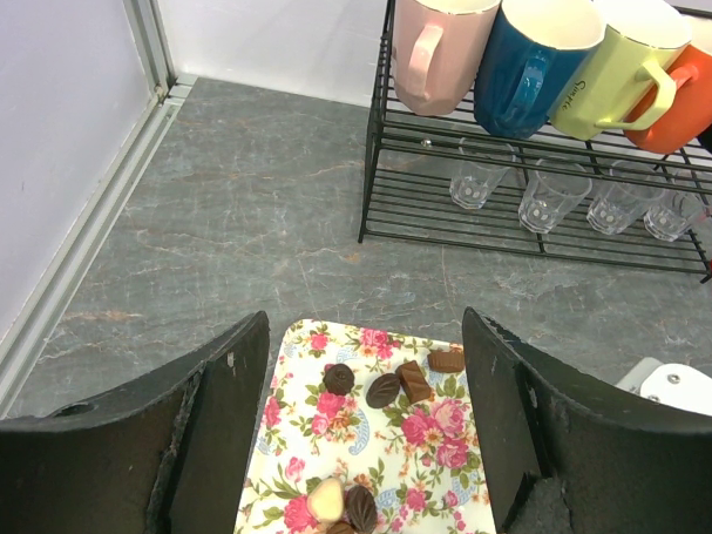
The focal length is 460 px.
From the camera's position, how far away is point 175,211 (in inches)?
20.38

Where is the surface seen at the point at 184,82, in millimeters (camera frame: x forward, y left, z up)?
(667, 248, 267)

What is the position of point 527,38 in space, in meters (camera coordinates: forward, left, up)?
(0.327, -0.125, 0.167)

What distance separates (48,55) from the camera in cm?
46.4

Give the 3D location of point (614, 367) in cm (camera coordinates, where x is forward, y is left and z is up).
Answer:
(46.5, -26.7, -10.5)

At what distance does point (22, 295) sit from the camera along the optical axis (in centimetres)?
48.4

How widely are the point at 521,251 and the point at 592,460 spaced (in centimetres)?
49.7

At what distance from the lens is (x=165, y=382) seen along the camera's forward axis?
3.51 inches

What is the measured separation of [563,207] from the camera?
0.506 metres

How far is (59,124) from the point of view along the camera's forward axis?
19.55 inches

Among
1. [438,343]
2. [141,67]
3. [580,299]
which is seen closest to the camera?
[438,343]

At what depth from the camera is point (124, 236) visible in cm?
49.3

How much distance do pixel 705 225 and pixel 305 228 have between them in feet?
1.742

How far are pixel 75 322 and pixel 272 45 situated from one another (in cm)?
42.6

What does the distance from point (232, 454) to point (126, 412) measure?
0.144 feet

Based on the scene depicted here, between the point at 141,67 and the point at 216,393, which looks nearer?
the point at 216,393

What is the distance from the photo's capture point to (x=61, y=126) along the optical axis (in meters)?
0.501

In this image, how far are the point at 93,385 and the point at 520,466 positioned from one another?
1.353 feet

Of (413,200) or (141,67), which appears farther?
(141,67)

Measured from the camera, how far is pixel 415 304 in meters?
0.483

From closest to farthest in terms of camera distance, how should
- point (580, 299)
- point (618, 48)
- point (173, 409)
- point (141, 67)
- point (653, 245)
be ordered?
point (173, 409)
point (618, 48)
point (580, 299)
point (653, 245)
point (141, 67)

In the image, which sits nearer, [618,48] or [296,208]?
[618,48]

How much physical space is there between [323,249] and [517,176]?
0.287 meters
